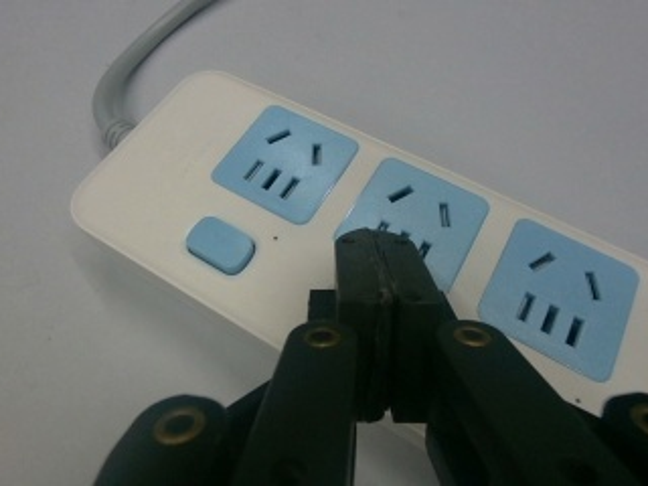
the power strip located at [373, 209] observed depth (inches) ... 4.9
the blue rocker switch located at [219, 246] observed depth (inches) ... 4.7
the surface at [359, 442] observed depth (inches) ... 4.8
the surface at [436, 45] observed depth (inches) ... 7.7
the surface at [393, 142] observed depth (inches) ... 6.8
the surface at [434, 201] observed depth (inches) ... 4.9
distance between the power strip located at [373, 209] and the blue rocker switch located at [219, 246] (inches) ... 1.7
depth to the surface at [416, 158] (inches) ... 5.2
